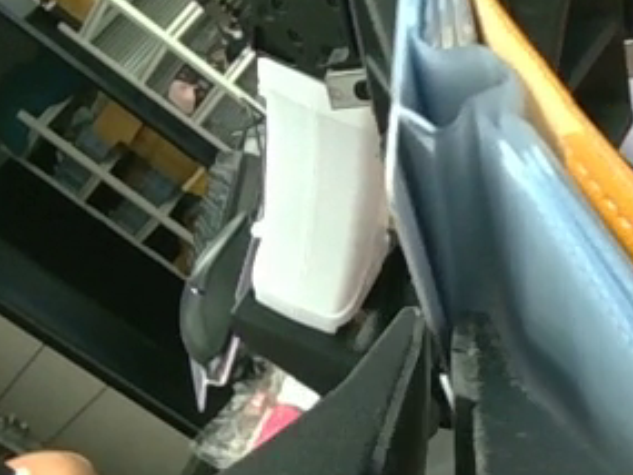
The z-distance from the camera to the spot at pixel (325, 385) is 507 millimeters.
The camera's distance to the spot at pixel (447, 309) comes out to 143 millimeters.
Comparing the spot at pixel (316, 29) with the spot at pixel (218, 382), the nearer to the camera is the spot at pixel (316, 29).
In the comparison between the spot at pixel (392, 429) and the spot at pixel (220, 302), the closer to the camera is the spot at pixel (392, 429).
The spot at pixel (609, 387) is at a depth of 107 millimeters.
